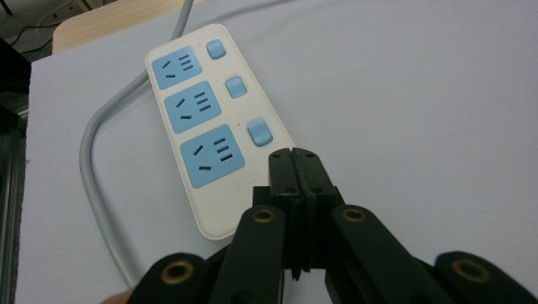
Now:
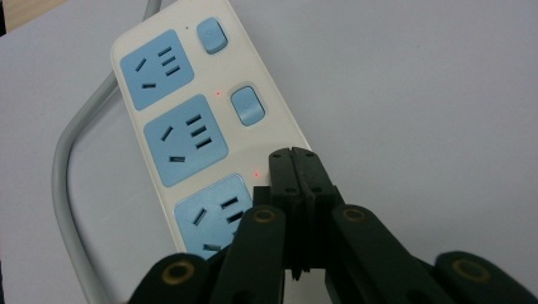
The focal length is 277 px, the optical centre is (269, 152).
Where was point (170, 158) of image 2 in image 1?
[181, 117]
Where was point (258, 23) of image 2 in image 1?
[246, 51]
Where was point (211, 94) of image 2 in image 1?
[212, 80]
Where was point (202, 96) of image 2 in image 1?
[206, 82]
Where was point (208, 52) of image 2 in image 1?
[212, 58]
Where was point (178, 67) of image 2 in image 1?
[191, 66]
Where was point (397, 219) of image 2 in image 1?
[333, 166]
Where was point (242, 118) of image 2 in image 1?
[232, 94]
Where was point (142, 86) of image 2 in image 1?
[166, 76]
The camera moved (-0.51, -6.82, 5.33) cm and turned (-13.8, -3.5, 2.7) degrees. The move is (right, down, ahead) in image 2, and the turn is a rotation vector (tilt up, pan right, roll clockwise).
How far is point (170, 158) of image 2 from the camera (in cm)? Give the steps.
Match in image 1: (181, 117)
Lens distortion: small
Corrected for the turn = (181, 117) rotated by (13.8, 3.5, -2.7) degrees = (191, 51)
Parallax in y = 51 - 158 = -107 px
Pixels from centre = 51 - 152 = -101 px
Depth = (focal length * move down - pixels from centre * move ahead) / parallax = (277 * (-6.82) - (-101) * 5.33) / (-107) = (-1889.14 - (-538.33)) / (-107) = -1350.81 / (-107) = 12.6 cm
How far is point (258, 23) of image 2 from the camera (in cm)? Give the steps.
Match in image 1: (246, 51)
Lens distortion: small
Corrected for the turn = (246, 51) rotated by (13.8, 3.5, -2.7) degrees = (254, -32)
Parallax in y = -32 - 23 = -55 px
Pixels from centre = -32 - 152 = -184 px
Depth = (focal length * move down - pixels from centre * move ahead) / parallax = (277 * (-6.82) - (-184) * 5.33) / (-55) = (-1889.14 - (-980.72)) / (-55) = -908.42 / (-55) = 16.5 cm
